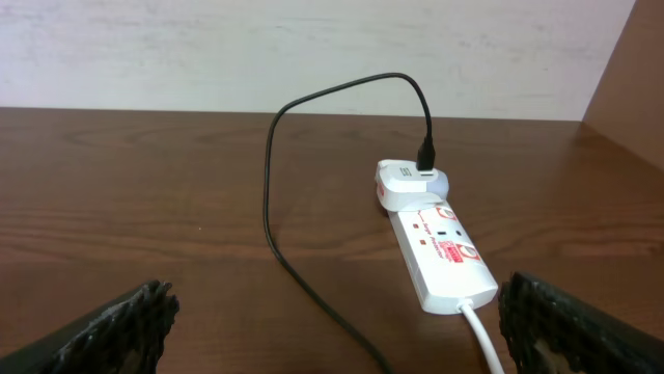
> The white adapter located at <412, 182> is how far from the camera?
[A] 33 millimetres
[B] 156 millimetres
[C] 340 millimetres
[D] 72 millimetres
C
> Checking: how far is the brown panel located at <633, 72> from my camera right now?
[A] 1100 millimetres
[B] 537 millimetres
B
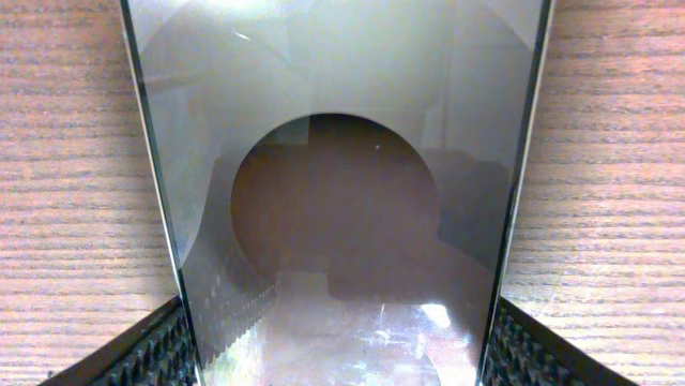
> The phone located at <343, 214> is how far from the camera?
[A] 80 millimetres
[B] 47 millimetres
A
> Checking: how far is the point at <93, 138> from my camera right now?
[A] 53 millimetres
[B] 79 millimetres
B
